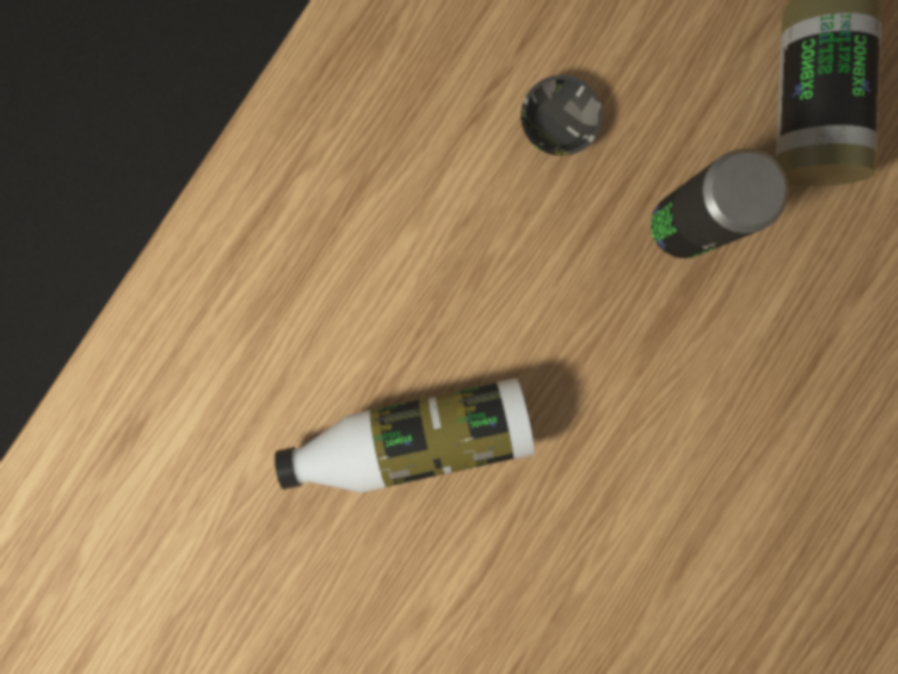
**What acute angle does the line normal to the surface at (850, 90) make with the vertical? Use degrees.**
Around 1 deg

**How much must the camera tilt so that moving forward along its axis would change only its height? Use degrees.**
Around 1 deg

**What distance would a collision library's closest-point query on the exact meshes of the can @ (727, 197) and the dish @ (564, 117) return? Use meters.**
Around 0.070 m

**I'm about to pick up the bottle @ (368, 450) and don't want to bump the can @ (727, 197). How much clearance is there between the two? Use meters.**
Around 0.153 m

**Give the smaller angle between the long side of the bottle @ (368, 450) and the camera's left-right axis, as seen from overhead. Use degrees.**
Around 12 deg

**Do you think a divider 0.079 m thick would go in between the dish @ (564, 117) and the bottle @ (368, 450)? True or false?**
True

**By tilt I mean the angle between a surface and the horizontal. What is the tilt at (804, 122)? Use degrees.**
Around 51 deg

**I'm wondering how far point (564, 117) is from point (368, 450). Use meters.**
Around 0.300 m

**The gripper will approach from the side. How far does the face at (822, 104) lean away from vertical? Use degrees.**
Around 60 deg

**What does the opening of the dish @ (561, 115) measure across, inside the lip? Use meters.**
Around 0.056 m

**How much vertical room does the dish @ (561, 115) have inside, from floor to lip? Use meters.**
Around 0.015 m

